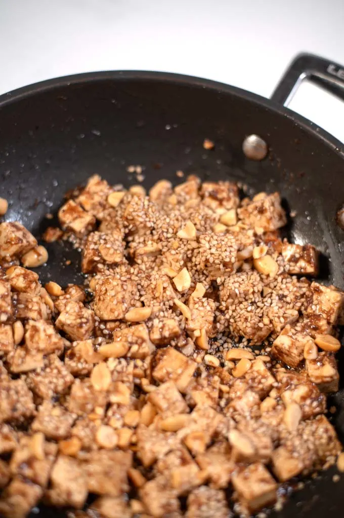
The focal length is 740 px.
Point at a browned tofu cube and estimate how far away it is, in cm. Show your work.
Position in the image: (264, 213)
Opposite edges: (238, 214), (284, 212)
Size in pixels = sqrt((284 - 238)**2 + (214 - 212)**2) = 46 px
Real size ~ 2.3 cm
Distance = focal length * real size / size in pixels = 740 * 2.3 / 46 = 37.0 cm
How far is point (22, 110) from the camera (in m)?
0.354
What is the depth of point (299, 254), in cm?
35.3
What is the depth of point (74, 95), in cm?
36.3
